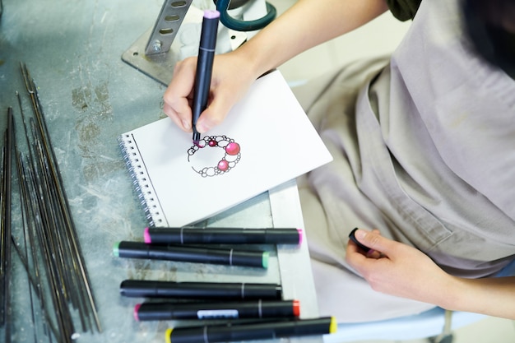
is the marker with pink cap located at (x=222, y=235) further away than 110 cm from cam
no
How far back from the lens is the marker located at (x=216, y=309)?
~65.3 cm
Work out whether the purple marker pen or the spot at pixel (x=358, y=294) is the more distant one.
the spot at pixel (x=358, y=294)
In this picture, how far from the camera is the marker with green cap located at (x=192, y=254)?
~67.8 cm
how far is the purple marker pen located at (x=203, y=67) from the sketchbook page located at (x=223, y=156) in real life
~10.0 cm
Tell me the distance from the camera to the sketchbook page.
~73.9 cm
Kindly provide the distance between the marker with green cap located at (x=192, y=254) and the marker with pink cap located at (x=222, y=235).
~3.4 cm
